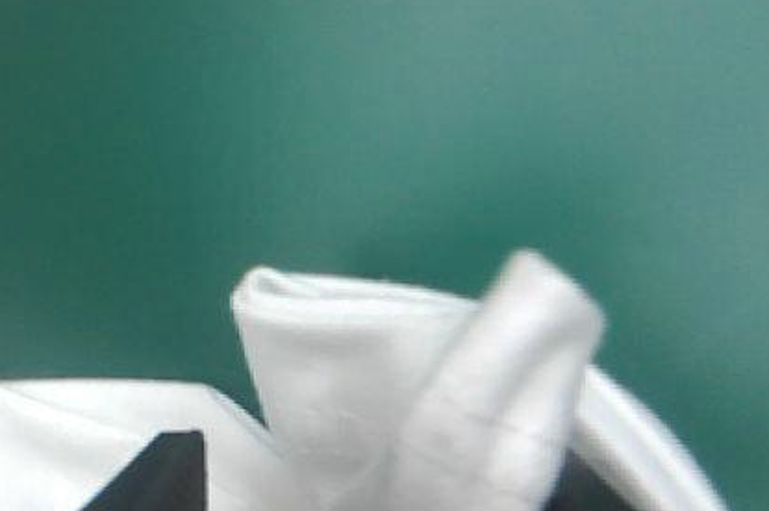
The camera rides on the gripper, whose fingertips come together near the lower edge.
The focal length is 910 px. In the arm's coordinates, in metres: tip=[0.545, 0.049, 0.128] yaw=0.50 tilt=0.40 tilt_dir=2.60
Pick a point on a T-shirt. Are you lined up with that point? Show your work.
T-shirt: pixel (388, 360)
Where the gripper would land: (358, 499)
Error right in the image ≈ 0.003 m
Error up in the image ≈ 0.018 m
Image right, in the arm's axes = (cos(yaw), sin(yaw)) = (cos(0.50), sin(0.50)) = (0.878, 0.479)
Image up, in the arm's axes = (-sin(yaw), cos(yaw)) = (-0.479, 0.878)
Move = error right · image right + error up · image up = 0.003 · (0.878, 0.479) + 0.018 · (-0.479, 0.878) = (-0.006, 0.017) m
Target = tip + move = (0.545, 0.049) + (-0.006, 0.017) = (0.539, 0.066) m
Distance to move = √((-0.006)² + 0.017²) = 0.018 m
Lined up (within 0.02 m)? 0.018 < 0.02, so yes
